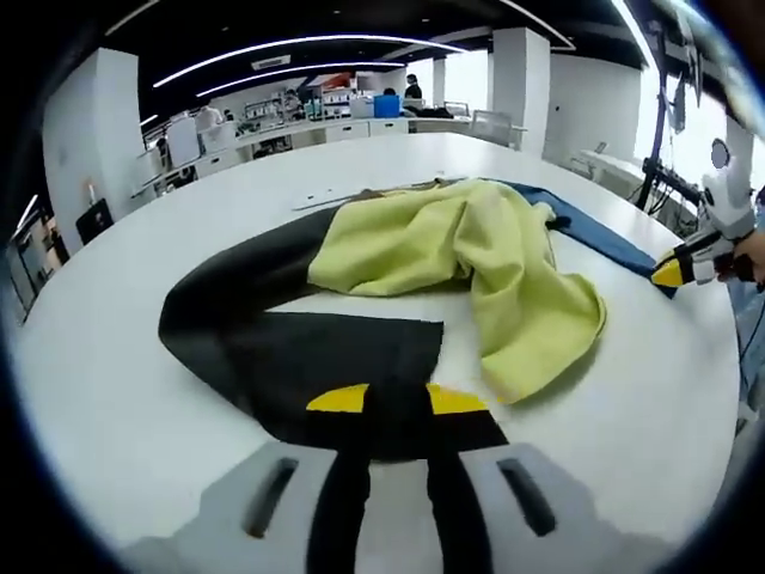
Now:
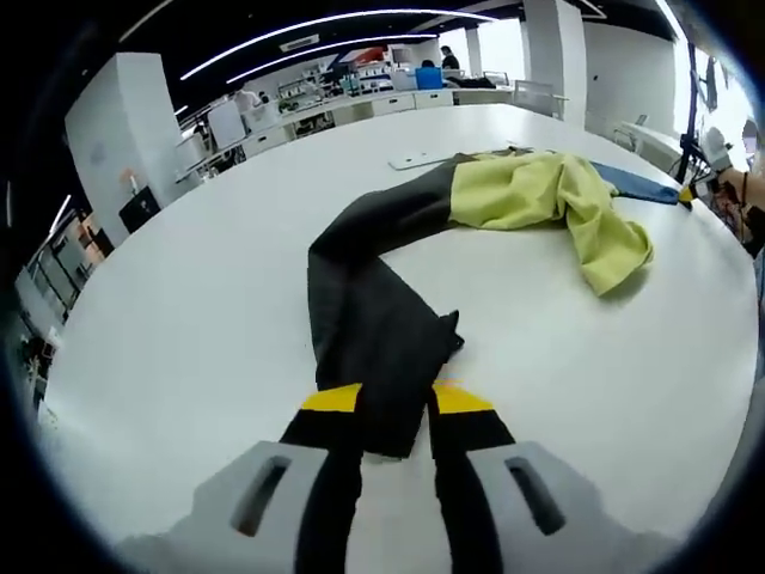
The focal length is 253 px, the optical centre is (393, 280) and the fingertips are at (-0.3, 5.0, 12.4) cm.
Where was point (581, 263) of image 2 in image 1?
[482, 355]
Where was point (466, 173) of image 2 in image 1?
[349, 218]
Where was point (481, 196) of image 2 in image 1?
[357, 250]
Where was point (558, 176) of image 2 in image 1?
[458, 220]
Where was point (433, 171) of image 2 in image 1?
[310, 215]
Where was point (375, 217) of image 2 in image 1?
[227, 274]
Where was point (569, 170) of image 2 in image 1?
[476, 211]
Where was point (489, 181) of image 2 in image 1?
[378, 226]
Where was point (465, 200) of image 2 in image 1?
[332, 256]
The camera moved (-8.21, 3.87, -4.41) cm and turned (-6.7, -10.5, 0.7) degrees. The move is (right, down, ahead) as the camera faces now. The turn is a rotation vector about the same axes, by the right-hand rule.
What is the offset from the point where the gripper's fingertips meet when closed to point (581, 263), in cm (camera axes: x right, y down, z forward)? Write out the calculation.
Match in image 1: (482, 355)
Lens distortion: too large to triangulate
Depth by eye ≈ 16.3 cm
Right of the camera ≈ 15.2 cm
Down from the camera ≈ -1.4 cm
From the fingertips = (right, down, depth) - fingertips = (15.2, -1.4, 16.3) - (-0.3, 5.0, 12.4) = (15.5, -6.4, 3.9) cm
Between the fingers? no
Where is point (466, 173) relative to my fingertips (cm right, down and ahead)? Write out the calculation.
Match in image 1: (349, 218)
Lens distortion: too large to triangulate
Depth by eye ≈ 25.6 cm
Right of the camera ≈ 8.2 cm
Down from the camera ≈ -11.9 cm
From the fingertips = (right, down, depth) - fingertips = (8.2, -11.9, 25.6) - (-0.3, 5.0, 12.4) = (8.5, -16.9, 13.2) cm
Between the fingers? no
